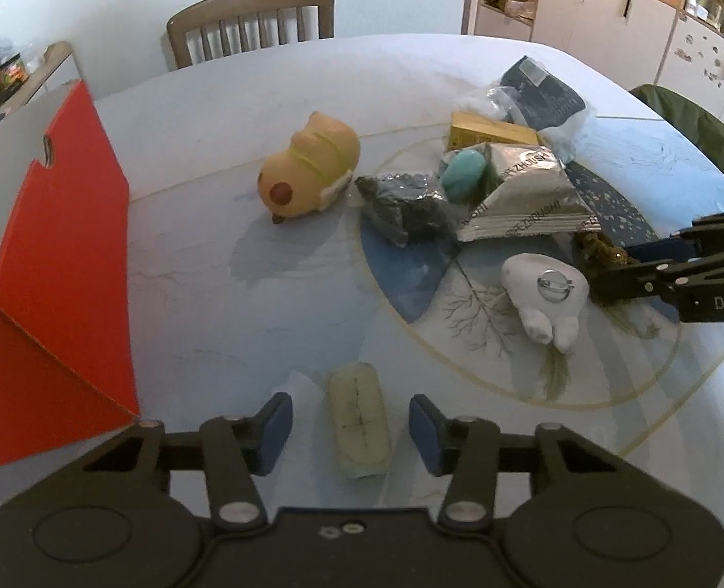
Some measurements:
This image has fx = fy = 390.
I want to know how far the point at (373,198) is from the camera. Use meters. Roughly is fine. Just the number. 0.21
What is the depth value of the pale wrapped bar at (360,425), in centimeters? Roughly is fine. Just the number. 14
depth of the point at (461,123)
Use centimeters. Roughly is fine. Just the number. 25
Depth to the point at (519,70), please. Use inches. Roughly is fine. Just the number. 11
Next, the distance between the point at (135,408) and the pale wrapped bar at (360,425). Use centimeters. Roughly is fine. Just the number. 11
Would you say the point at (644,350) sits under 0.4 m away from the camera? yes
